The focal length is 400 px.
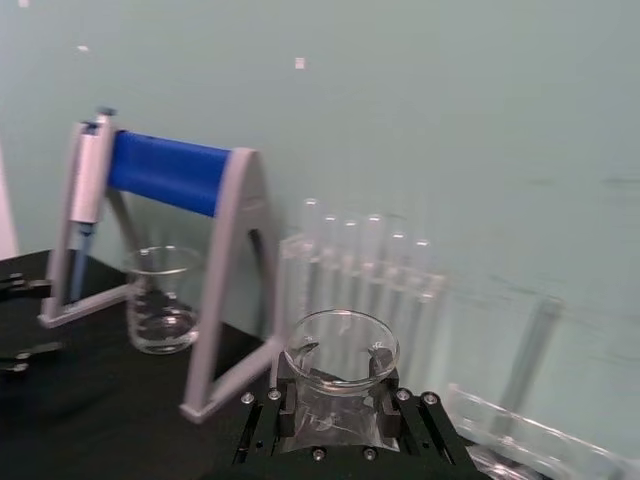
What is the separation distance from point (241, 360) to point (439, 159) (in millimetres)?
346

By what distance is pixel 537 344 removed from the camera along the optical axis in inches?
13.94

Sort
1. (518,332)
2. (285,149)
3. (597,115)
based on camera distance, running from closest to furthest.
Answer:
(597,115) → (518,332) → (285,149)

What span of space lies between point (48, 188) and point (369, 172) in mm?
739

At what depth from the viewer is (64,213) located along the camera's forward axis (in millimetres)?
510

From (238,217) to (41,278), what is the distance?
0.49 m

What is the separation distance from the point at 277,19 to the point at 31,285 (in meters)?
0.37

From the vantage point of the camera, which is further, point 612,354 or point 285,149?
point 285,149

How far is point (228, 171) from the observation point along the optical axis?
37.5 centimetres

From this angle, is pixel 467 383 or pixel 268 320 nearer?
pixel 467 383

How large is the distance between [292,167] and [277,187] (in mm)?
35

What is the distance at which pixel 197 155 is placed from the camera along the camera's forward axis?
1.334 feet

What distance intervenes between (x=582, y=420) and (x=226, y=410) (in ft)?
1.13

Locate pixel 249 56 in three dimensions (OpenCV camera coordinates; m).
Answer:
(-0.078, -0.212, 0.453)

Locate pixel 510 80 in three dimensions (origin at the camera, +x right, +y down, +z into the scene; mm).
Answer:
(156, -129, 315)

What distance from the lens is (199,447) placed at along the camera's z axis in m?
0.38

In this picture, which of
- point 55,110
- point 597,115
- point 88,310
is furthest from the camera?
point 55,110

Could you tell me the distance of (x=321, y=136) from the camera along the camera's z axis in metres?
0.42

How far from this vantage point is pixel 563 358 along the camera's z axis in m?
0.34

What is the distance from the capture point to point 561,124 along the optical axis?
0.995 ft

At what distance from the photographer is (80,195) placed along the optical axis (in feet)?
1.51

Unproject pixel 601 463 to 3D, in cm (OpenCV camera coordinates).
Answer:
(24.9, 19.6, 34.3)
